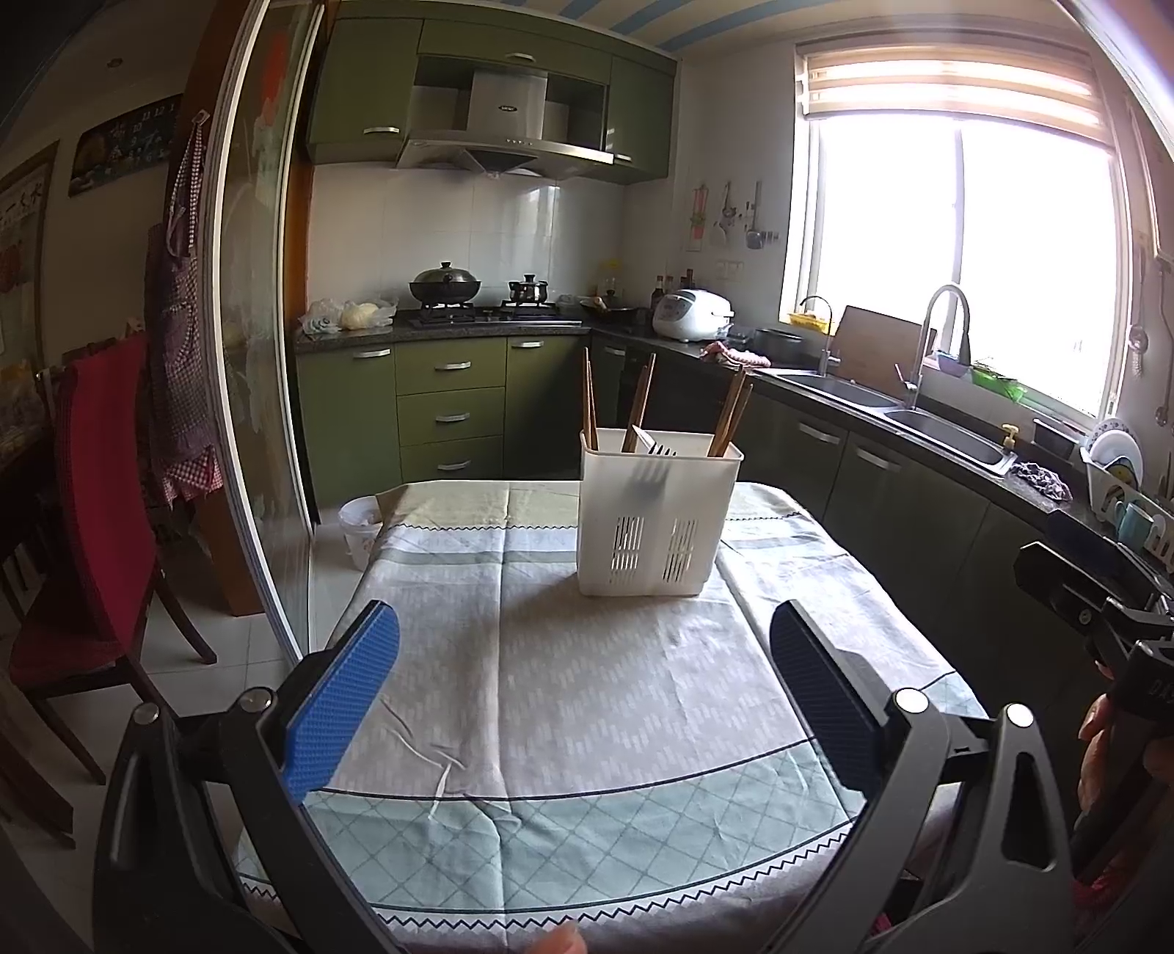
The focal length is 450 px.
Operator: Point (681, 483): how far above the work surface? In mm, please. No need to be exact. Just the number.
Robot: 131
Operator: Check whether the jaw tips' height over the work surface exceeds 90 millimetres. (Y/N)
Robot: Y.
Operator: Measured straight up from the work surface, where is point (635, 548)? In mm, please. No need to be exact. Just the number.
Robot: 61
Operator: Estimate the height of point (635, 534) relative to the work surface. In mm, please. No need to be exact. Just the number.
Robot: 77
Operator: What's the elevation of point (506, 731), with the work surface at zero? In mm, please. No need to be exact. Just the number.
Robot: 0
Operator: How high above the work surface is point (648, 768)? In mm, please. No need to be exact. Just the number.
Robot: 0
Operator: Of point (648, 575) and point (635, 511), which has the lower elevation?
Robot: point (648, 575)
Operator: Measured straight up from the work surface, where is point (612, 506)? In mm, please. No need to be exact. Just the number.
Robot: 105
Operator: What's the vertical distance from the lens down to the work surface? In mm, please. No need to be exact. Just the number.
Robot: 298
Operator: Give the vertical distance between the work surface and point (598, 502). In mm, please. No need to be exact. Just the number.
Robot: 110
